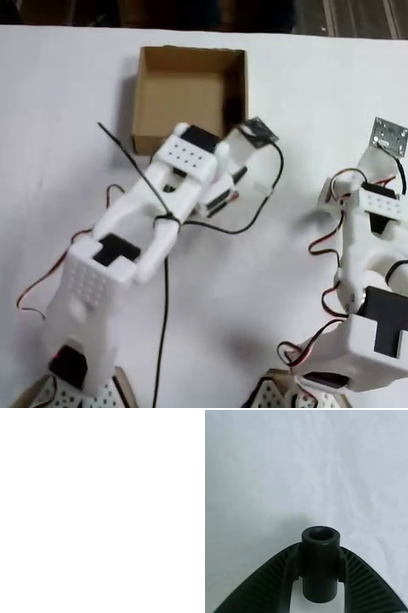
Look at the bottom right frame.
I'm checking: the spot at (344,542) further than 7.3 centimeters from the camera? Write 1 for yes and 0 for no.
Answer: 1
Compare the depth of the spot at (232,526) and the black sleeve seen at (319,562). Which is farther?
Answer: the spot at (232,526)
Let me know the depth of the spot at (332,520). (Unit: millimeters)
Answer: roughly 139 millimeters
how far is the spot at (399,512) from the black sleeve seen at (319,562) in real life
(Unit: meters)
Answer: roughly 0.06 meters
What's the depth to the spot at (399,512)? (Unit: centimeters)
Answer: roughly 13 centimeters
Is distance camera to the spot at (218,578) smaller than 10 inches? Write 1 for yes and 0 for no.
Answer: 1
